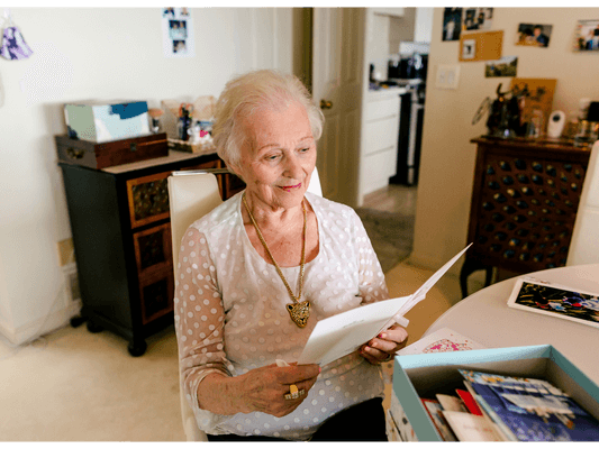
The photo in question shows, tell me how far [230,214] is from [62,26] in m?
1.52

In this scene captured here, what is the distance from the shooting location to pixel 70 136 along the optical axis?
2.06 m

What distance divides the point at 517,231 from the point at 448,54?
1.05m

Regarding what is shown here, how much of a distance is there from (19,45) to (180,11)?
834mm

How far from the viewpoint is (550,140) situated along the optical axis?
220 cm

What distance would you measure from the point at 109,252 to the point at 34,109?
69cm

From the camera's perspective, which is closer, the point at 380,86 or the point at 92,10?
the point at 92,10

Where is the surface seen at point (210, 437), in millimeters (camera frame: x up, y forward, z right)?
(-477, 1039, -199)

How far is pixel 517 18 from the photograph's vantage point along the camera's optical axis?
2328 millimetres

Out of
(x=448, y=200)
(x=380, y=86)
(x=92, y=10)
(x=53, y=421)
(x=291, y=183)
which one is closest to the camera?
(x=291, y=183)

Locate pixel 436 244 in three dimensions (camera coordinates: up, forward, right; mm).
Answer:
(-126, 2965, 881)

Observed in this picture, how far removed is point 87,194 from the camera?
2.05 m

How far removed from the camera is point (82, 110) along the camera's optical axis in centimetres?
198

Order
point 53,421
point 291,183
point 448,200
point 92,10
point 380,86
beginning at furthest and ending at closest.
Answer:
point 380,86
point 448,200
point 92,10
point 53,421
point 291,183

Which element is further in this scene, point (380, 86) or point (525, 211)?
point (380, 86)

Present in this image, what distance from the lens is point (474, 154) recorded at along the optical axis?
2624 mm

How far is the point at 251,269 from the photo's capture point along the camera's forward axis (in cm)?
103

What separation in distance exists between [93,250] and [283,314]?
1440 mm

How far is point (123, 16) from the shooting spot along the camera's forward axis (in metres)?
2.20

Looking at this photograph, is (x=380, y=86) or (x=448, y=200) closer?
(x=448, y=200)

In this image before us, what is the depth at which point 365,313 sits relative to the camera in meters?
0.75

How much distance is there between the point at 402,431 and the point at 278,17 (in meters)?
2.89

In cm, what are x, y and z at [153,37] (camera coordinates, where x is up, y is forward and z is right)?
(95, 235, -74)
